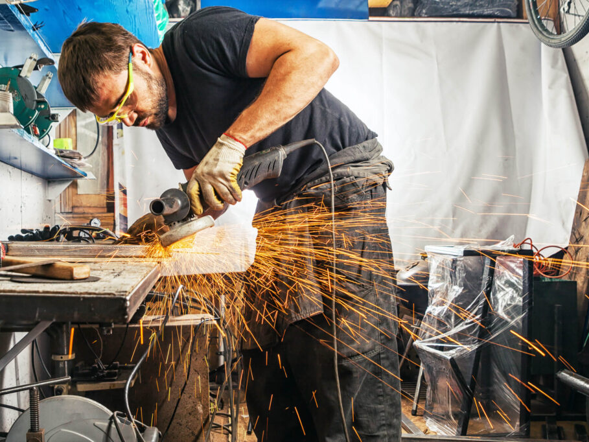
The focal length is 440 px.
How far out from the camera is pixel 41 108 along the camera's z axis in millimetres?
1908

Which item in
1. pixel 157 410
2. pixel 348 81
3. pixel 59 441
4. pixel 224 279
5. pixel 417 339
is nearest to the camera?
pixel 59 441

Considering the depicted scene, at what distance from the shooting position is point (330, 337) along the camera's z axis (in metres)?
1.34

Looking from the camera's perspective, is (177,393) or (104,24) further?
(177,393)

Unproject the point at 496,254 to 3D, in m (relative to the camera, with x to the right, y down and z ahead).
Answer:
(1.12, 0.18, 2.38)

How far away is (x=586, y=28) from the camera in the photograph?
2.74 metres

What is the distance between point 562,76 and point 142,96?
3.41 metres

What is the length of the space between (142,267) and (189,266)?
1.01 m

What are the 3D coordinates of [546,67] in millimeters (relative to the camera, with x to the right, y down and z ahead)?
(2052, -1253, 3496)

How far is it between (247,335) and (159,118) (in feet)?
2.72

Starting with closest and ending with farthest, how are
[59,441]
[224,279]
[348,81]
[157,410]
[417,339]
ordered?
1. [59,441]
2. [157,410]
3. [224,279]
4. [417,339]
5. [348,81]

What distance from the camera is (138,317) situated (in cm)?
141

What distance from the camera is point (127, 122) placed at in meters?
1.54

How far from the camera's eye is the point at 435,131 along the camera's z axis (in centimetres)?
355

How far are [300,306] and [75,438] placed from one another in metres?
0.84

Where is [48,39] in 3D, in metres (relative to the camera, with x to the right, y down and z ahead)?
(-1.31, -0.97, 2.36)

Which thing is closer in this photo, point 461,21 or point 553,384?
point 553,384

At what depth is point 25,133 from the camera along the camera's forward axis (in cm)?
169

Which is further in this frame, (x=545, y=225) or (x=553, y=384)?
(x=545, y=225)

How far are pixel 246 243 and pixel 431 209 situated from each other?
1534mm

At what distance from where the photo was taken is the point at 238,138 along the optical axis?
1.29 m

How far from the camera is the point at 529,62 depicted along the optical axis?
3565 mm

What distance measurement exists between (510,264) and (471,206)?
4.10 feet
